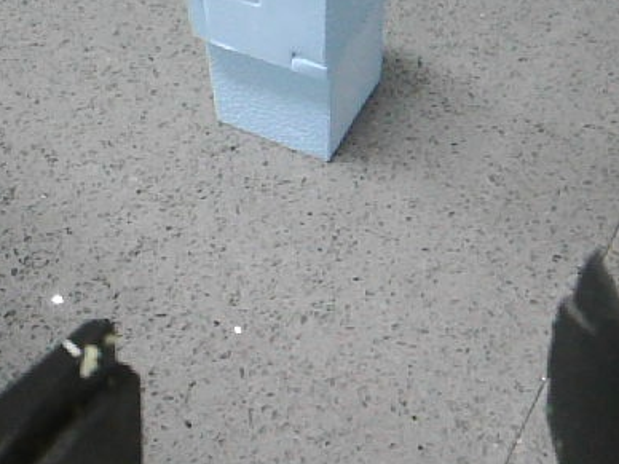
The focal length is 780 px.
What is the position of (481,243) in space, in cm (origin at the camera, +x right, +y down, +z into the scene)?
(7.2, 0.5, 33.3)

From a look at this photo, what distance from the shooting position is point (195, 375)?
0.302 metres

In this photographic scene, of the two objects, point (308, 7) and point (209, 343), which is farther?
point (209, 343)

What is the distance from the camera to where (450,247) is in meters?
0.332

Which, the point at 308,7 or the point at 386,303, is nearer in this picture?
the point at 308,7

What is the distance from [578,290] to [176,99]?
290 millimetres

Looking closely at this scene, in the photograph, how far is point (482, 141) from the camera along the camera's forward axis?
1.193 ft

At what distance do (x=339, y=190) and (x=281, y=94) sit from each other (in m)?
0.050

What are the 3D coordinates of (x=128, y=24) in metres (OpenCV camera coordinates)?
(-0.096, -0.110, 0.409)

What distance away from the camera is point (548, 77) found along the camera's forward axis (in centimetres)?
38.7

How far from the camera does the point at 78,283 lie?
1.063ft

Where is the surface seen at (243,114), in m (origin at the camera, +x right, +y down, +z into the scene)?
(-0.030, -0.054, 0.357)

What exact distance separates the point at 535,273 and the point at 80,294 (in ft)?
0.605

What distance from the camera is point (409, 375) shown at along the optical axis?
30.1 cm

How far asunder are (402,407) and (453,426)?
19 mm

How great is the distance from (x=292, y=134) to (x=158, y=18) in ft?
0.387

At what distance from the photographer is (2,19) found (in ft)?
1.349

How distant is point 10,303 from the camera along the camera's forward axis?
1.046 ft

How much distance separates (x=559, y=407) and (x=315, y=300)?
0.208m

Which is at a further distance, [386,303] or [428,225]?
[428,225]

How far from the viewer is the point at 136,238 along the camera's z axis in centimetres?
33.6

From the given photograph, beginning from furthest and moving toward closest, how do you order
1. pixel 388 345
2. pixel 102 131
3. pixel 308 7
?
pixel 102 131 > pixel 388 345 > pixel 308 7

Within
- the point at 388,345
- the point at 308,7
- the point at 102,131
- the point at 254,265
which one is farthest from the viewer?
the point at 102,131
